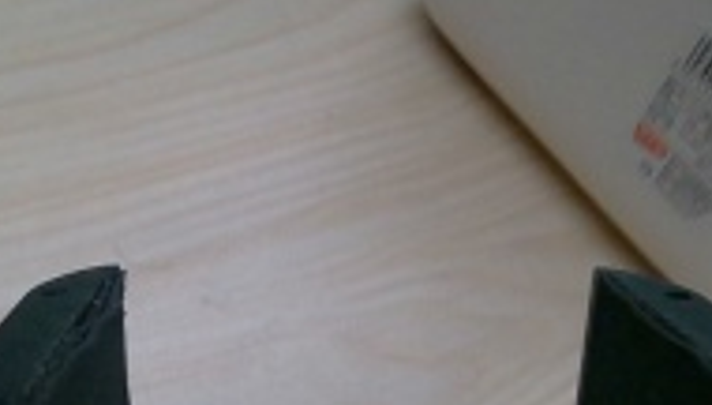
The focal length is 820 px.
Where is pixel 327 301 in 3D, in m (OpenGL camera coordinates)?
(-0.007, -0.024, -0.192)

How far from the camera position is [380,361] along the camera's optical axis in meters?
0.183

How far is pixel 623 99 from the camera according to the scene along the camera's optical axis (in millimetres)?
196

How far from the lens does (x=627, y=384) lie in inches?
3.69

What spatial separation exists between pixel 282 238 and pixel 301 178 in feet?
0.069

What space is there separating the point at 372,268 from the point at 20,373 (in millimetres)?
133

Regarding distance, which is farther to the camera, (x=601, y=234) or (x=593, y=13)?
(x=601, y=234)

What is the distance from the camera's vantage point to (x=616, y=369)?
97mm

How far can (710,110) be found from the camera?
17.7cm

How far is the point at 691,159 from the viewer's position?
18.5 centimetres

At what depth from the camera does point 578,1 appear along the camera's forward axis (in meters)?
0.197

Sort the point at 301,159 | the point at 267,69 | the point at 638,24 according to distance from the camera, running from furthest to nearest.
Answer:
the point at 267,69 > the point at 301,159 > the point at 638,24

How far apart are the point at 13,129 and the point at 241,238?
6.9cm

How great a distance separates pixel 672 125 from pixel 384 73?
91 millimetres

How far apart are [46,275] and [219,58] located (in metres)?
0.090

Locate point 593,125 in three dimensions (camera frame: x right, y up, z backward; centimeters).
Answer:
(5.7, 1.8, -20.6)

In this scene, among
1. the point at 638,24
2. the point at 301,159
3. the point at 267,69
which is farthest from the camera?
the point at 267,69

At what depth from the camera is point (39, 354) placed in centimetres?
7.6

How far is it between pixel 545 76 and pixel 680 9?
0.044 m

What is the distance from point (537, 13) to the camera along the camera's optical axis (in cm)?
21.0

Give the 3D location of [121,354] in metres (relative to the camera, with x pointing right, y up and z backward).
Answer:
(-0.029, -0.019, -0.097)

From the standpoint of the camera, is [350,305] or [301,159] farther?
[301,159]

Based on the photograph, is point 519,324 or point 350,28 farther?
point 350,28
